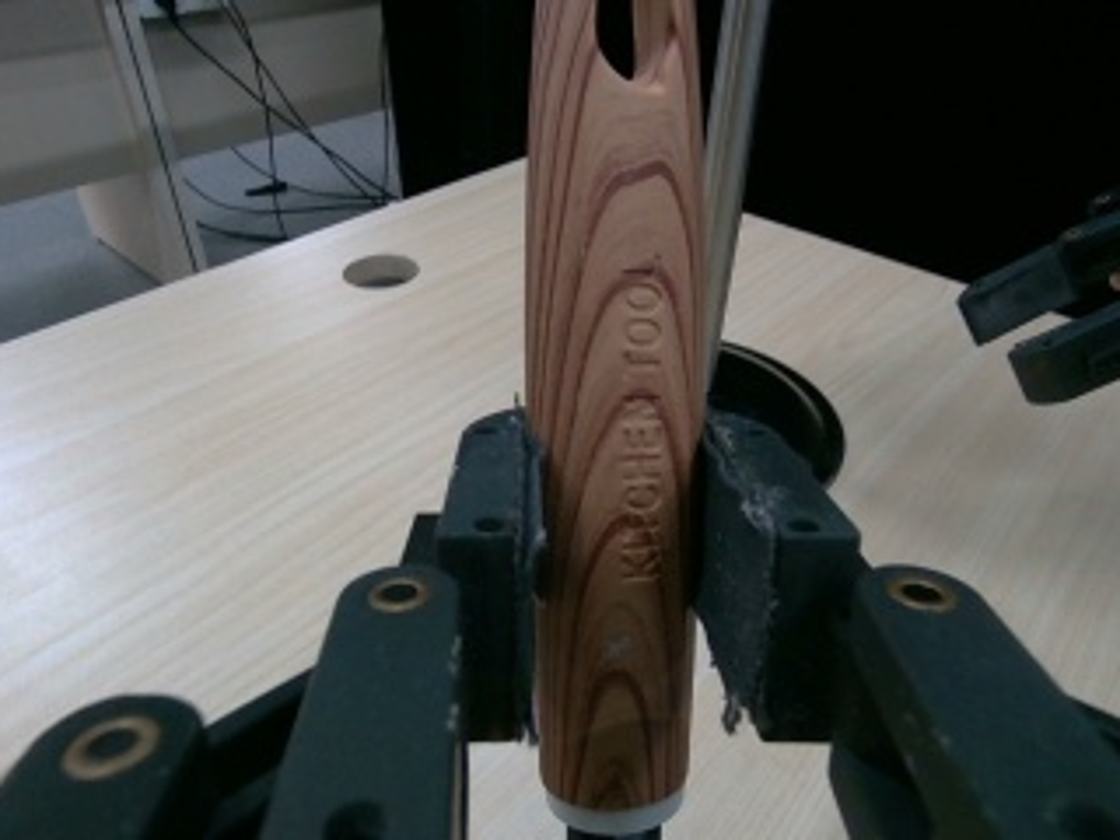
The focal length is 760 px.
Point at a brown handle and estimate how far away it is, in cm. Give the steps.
Pixel: (617, 229)
Opposite edges: (530, 416), (701, 416)
Size in the image = 701 − 530 = 171 px
Physical size ≈ 2.0 cm
Distance from the camera = focal length × physical size ÷ size in the image = 760 × 2.0 ÷ 171 = 8.9 cm
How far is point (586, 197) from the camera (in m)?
0.082
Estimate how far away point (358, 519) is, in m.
0.314
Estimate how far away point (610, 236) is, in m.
0.082
